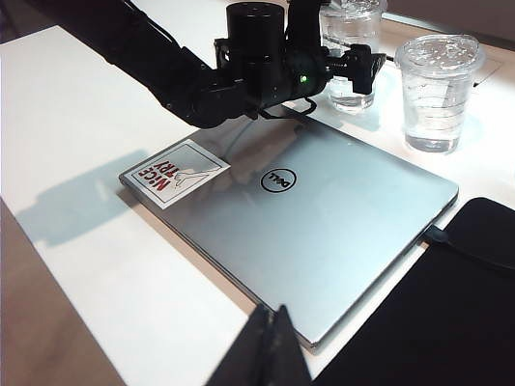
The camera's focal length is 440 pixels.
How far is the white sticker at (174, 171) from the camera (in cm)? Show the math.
Physical span ≈ 9.1 cm
Endpoints: (142, 192), (208, 151)
Span in pixels = sqrt((208 - 142)^2 + (192 - 151)^2) = 78 px
Depth = focal length * physical span / span in pixels = 440 * 9.1 / 78 = 51.3 cm
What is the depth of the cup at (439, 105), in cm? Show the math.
Physical span ≈ 13.6 cm
Endpoints: (439, 35), (439, 151)
Span in pixels = 151 - 35 = 116 px
Depth = focal length * physical span / span in pixels = 440 * 13.6 / 116 = 51.6 cm
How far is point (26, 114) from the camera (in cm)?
70.1
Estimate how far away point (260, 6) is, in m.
0.464
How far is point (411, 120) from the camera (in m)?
0.523
